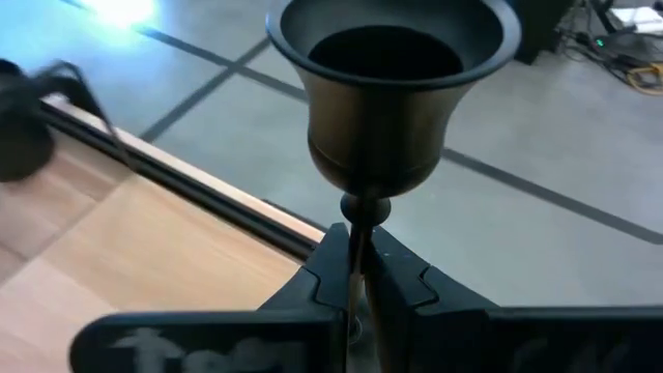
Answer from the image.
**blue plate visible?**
No

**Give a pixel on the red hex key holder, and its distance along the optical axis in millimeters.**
I can't tell, because I don't see any red hex key holder.

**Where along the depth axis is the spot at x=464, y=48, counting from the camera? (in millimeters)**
It's roughly 80 mm from the lens.

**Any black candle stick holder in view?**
Yes

